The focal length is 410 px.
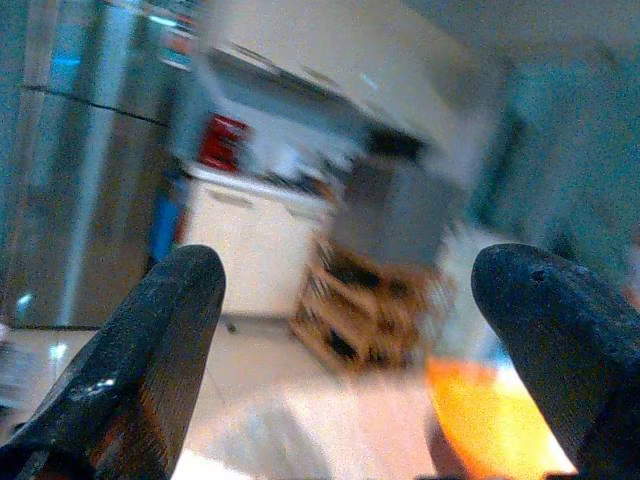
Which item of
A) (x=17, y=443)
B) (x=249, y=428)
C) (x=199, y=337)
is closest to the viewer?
(x=17, y=443)

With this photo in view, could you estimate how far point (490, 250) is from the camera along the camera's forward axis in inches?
3.92

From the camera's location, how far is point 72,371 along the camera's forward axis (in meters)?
0.06

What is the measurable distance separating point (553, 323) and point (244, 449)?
13.73 inches

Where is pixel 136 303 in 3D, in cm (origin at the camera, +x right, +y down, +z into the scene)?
(-3.2, 1.2, 7.1)

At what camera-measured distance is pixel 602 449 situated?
0.221 feet

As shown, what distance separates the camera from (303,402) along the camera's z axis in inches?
14.99

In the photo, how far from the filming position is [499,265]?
93 millimetres

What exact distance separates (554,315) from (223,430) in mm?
362

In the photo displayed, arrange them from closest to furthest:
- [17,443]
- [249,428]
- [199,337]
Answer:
[17,443] < [199,337] < [249,428]

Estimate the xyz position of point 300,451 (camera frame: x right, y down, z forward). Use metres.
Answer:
(-0.016, 0.176, 0.326)

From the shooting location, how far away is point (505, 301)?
0.09 m

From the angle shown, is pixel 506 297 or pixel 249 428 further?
pixel 249 428

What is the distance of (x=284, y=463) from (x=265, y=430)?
0.105 feet

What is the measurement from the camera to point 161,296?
0.07m

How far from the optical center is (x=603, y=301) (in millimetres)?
70

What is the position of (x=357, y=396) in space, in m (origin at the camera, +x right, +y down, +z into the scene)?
(0.039, 0.169, 0.419)

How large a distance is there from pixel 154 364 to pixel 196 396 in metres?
0.02

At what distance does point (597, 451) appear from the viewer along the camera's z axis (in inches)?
2.67

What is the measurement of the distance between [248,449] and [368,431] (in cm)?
10.8

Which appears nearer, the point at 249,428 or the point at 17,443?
the point at 17,443

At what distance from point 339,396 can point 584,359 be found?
0.37 meters
